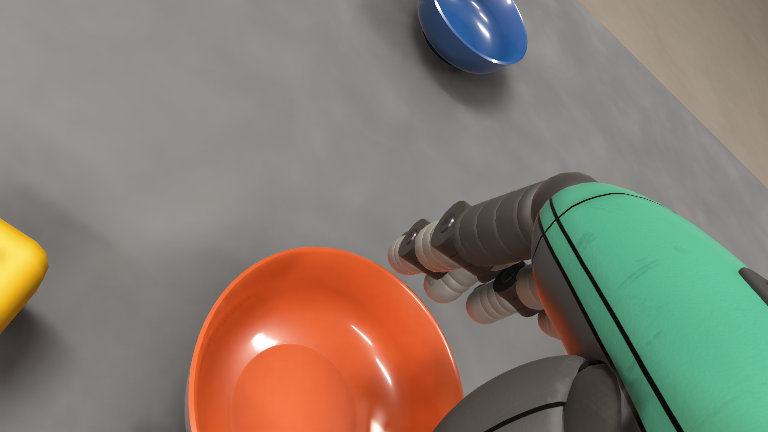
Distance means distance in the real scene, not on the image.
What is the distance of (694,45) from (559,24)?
2858 millimetres

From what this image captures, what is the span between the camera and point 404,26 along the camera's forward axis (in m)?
0.413

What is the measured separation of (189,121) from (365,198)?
0.308 feet

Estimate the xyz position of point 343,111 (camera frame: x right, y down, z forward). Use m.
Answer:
(-0.022, -0.056, 0.352)

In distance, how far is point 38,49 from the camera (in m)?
0.266

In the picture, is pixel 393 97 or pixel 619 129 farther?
pixel 619 129

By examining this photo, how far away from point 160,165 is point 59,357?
0.088 metres

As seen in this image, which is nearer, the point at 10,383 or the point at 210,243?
the point at 10,383

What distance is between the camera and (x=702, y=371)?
0.083 m

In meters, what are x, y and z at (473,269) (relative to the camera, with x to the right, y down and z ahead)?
(0.025, 0.015, 0.183)

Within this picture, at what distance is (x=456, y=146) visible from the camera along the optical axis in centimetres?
39.4

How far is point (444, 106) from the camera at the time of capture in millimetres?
403

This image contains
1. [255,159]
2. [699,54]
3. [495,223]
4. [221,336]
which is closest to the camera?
[495,223]

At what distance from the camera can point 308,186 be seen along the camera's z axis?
31.7 cm

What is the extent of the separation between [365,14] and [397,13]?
28 mm

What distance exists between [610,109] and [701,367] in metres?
0.474

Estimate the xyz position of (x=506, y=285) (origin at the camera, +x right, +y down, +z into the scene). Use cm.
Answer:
(4.0, 2.3, 21.5)

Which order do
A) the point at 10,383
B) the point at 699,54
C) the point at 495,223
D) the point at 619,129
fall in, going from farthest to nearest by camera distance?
the point at 699,54
the point at 619,129
the point at 10,383
the point at 495,223

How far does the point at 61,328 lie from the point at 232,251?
0.074 meters

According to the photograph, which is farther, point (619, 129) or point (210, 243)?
point (619, 129)

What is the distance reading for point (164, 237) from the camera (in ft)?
0.868

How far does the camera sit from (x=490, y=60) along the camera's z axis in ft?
1.286

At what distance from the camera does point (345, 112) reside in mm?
352
